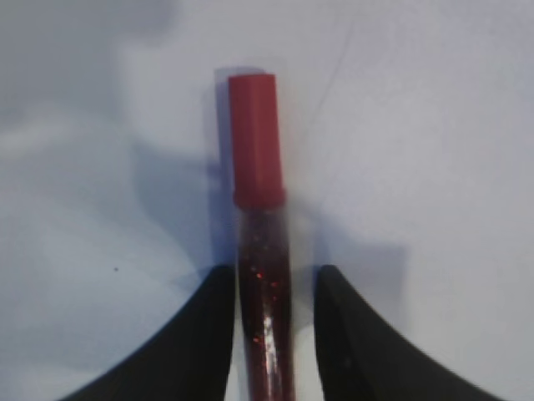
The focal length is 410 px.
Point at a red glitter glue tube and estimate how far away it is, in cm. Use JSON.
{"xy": [264, 273], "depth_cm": 10.8}
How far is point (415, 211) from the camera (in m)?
0.117
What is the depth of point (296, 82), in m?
0.105
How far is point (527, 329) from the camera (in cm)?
13.1
